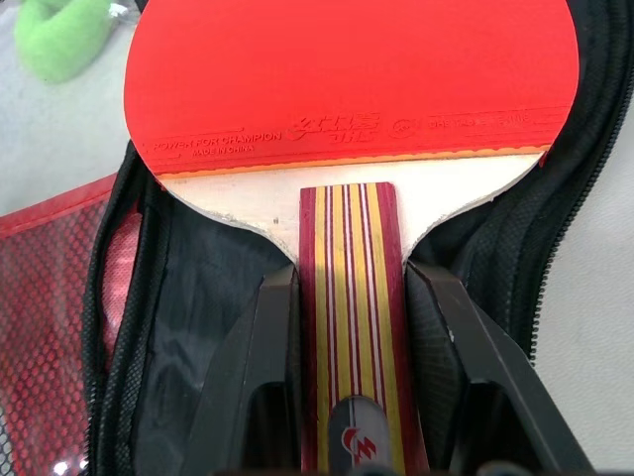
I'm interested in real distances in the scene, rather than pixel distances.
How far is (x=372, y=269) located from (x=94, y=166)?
149mm

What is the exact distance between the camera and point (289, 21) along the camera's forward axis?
0.126 m

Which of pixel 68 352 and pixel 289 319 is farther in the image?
pixel 68 352

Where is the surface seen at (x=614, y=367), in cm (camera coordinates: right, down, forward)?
(8.1, 3.5, 10.4)

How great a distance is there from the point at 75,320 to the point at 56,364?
0.051ft

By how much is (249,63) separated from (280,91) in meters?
0.016

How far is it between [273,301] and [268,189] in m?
0.042

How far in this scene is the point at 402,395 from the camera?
0.258 ft

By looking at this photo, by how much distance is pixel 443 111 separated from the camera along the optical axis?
0.109 meters

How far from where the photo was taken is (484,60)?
112 millimetres

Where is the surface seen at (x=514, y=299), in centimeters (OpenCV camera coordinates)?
(5.7, 1.7, 10.9)

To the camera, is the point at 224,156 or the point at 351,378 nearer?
the point at 351,378

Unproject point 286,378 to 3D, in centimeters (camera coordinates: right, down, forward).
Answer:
(-0.4, 2.2, 6.2)

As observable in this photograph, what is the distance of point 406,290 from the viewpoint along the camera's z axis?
0.089 metres

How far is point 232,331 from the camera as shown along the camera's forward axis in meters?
0.071

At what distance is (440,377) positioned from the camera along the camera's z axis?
6.7 cm

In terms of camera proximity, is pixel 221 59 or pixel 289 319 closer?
pixel 289 319

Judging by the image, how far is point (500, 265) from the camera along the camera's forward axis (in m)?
0.112

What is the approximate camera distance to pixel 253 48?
0.414ft

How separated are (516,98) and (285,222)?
0.072 m

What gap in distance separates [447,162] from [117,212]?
0.118 m
